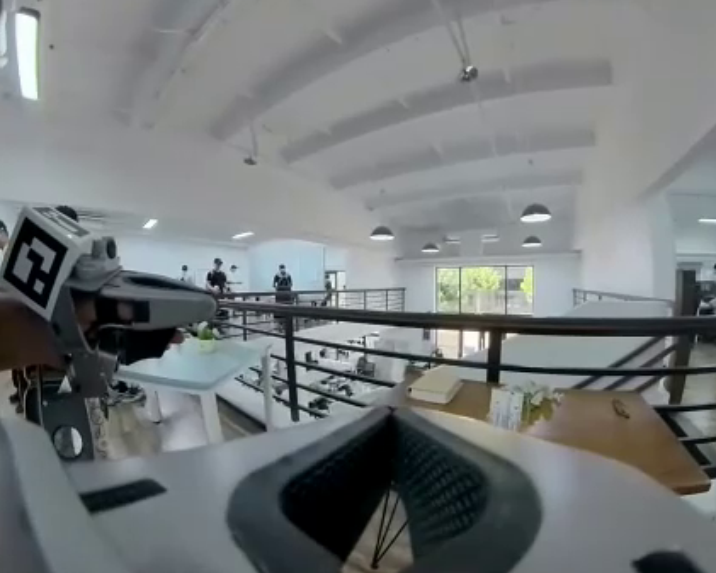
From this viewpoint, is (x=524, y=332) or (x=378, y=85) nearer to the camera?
(x=524, y=332)

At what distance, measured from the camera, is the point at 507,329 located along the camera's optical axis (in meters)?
1.004

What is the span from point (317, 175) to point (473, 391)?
567.9 centimetres

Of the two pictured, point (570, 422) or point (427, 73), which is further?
point (427, 73)

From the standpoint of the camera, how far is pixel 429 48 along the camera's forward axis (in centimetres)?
216.2

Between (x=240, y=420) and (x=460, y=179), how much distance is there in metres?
5.751

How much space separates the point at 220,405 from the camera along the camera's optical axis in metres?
2.277

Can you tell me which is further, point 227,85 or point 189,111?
point 189,111

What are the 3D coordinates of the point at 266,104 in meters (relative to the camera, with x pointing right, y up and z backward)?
(-1.310, 2.415, -2.982)

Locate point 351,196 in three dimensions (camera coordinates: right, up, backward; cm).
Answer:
(-20.3, 224.7, -622.1)

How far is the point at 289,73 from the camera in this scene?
258.8cm

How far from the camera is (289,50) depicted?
2.213 meters

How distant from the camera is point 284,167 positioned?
16.265ft

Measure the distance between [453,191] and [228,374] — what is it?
5790 millimetres

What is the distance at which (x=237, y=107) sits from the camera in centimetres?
314.8

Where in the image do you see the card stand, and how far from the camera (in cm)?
[504,410], 60.9 cm

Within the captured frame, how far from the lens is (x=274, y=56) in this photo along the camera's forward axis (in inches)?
90.28

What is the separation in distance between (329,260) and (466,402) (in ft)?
18.079

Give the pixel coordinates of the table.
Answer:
(619,434)
